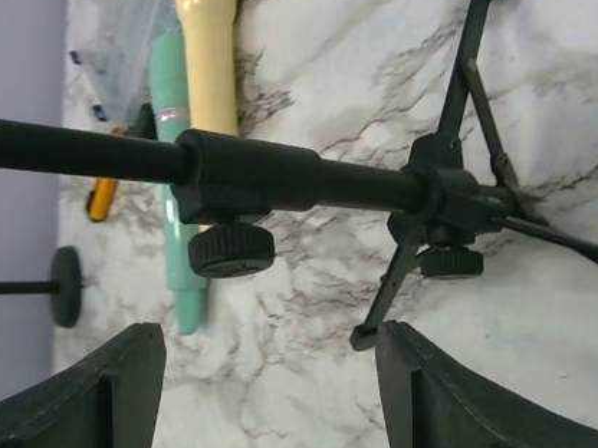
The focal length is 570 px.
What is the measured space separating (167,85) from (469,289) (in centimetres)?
28.8

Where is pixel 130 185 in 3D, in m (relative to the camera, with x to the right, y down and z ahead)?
(-0.177, -0.039, 0.594)

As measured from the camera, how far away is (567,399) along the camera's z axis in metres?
0.22

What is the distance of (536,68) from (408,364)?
0.18m

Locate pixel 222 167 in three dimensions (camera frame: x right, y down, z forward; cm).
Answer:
(-1.9, -1.4, 14.2)

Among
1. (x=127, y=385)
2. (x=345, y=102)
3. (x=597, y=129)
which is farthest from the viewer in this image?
(x=345, y=102)

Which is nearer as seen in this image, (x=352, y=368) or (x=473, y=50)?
(x=473, y=50)

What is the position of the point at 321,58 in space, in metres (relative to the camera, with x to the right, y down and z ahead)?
(0.013, -0.101, 0.353)

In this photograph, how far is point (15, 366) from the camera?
31.79 inches

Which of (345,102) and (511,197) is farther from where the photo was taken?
(345,102)

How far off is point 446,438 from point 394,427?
42mm

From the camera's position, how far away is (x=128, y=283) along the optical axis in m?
0.58

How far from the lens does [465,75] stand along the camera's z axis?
0.23m

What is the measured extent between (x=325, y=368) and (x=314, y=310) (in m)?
0.04

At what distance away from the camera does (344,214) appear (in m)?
0.33

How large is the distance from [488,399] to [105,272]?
60.7 centimetres

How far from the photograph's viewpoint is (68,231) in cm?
76.7

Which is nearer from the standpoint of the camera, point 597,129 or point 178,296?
point 597,129

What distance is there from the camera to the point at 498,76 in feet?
0.83

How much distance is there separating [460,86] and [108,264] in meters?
0.50

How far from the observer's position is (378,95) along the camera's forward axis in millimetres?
312

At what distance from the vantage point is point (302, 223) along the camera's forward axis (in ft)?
1.18

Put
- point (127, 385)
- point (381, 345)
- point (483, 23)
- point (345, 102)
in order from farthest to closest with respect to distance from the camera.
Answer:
point (345, 102) → point (483, 23) → point (381, 345) → point (127, 385)
